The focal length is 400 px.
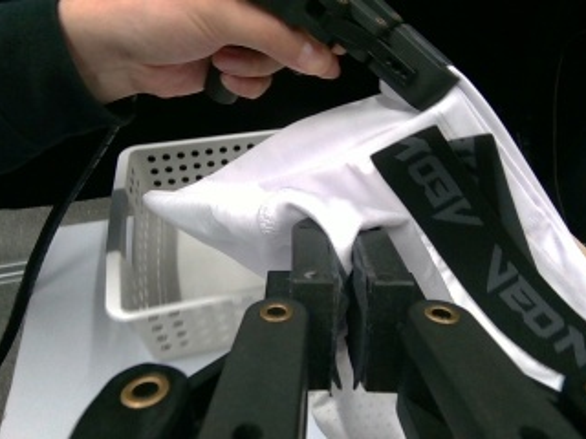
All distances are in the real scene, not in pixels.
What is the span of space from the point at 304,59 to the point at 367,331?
0.169 m

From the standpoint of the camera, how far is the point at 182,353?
336 mm

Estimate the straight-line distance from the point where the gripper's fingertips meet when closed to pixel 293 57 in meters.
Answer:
0.133

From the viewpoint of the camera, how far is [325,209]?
0.360 feet

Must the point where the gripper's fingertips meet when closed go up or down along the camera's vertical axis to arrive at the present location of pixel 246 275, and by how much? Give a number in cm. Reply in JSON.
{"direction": "down", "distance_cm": 5.0}

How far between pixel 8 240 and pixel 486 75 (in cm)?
161.3

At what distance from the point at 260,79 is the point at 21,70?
0.137 metres

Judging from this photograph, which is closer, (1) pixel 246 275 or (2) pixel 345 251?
(2) pixel 345 251

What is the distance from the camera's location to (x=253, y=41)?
0.673 feet

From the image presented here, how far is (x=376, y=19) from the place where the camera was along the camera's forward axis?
18.4 cm

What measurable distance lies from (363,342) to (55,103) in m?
0.246

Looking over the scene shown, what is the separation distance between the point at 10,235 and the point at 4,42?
1.324m

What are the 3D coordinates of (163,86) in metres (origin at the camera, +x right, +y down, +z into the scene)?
(-0.081, -0.083, 0.250)

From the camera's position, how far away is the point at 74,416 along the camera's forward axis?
0.302 meters

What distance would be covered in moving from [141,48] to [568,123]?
1.551 m

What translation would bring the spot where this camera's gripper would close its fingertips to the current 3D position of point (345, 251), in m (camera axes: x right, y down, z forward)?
(0.003, 0.001, -0.018)

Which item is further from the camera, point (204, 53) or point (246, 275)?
point (246, 275)

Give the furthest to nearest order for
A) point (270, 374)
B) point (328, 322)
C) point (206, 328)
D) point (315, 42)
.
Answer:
point (206, 328), point (315, 42), point (328, 322), point (270, 374)

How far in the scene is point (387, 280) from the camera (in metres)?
0.077

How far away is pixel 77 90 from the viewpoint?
0.237 meters

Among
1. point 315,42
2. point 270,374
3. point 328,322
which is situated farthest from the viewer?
point 315,42

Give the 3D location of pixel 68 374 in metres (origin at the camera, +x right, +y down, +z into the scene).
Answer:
(-0.183, 0.127, 0.325)

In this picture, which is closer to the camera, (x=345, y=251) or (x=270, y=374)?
(x=270, y=374)

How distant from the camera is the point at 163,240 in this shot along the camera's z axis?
16.49 inches

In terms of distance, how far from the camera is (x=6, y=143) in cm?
25.5

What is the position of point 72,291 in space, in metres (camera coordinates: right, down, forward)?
(-0.211, 0.069, 0.381)

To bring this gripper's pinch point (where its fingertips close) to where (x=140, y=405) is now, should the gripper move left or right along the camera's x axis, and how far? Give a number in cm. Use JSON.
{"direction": "left", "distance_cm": 3.0}
